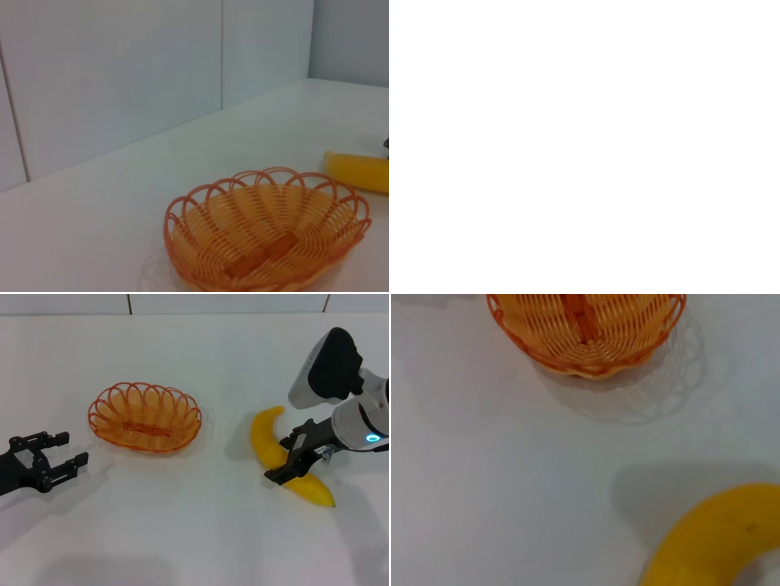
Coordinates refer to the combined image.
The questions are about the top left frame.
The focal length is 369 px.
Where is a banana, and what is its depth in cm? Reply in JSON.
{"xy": [358, 171], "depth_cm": 41.1}
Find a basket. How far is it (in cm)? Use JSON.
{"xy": [267, 244], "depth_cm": 31.6}
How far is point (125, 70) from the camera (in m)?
0.50
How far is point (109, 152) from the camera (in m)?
0.52
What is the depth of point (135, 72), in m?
0.51
